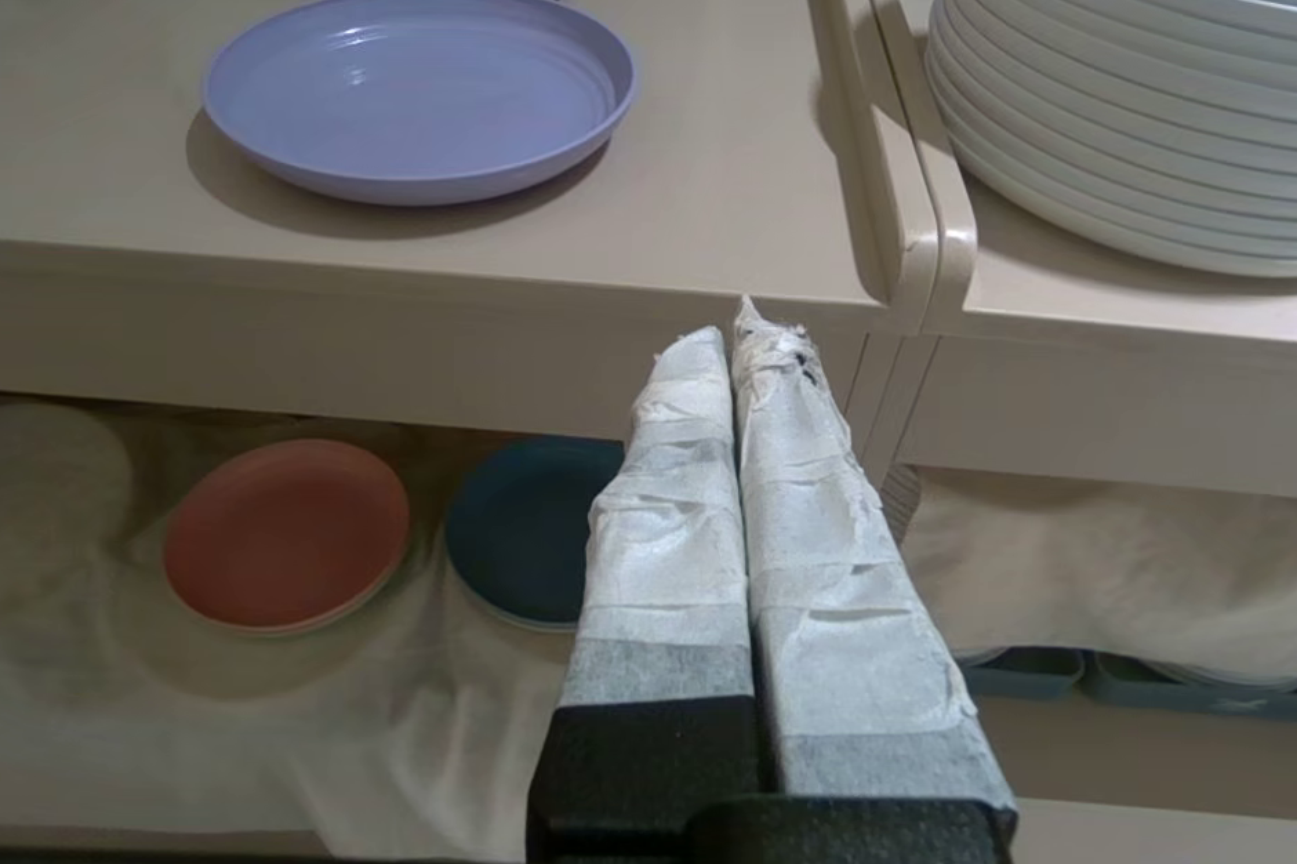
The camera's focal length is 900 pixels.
Q1. Judging by the image, how wide do you think the salmon-pink plate at (287, 534) is? Roughly is fine.
A1. 19 centimeters.

Q2. Distance from camera: which is greater, the counter at (541, 276) or the dark blue plate at (527, 526)?
A2. The dark blue plate.

Q3. How long would a straight line from the wrinkled white cloth at (418, 740) to the counter at (541, 276) be? Roughly is fine.
A3. 47 centimeters.

